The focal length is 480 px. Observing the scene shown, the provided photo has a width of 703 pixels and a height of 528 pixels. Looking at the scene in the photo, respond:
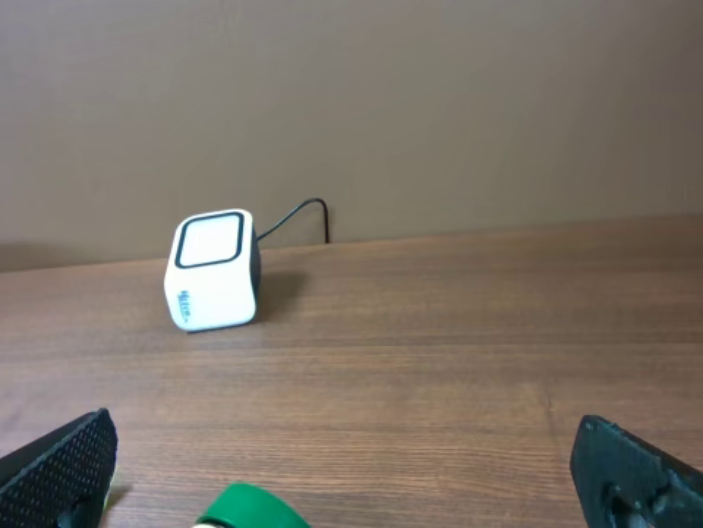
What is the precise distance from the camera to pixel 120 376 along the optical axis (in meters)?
0.444

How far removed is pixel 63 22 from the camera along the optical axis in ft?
1.802

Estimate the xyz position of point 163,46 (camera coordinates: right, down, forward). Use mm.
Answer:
(-221, -255, 549)

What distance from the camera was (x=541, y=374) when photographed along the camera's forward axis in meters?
0.367

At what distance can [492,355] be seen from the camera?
0.396m

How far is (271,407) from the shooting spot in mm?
378

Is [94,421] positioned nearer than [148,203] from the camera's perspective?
Yes

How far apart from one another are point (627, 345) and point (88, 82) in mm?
652

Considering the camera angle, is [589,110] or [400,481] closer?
[400,481]

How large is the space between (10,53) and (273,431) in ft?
1.879

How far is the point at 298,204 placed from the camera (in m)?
0.628

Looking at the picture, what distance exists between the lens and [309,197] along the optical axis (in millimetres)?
622

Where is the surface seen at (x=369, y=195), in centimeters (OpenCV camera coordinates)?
(2.3, -8.7, 61.1)

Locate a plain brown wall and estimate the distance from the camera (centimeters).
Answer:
(495, 101), 53.7 centimeters

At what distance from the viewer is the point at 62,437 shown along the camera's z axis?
0.078 meters

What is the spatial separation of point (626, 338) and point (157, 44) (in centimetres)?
57.5

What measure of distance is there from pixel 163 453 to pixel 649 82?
0.591 meters

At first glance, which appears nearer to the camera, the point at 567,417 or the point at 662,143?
the point at 567,417
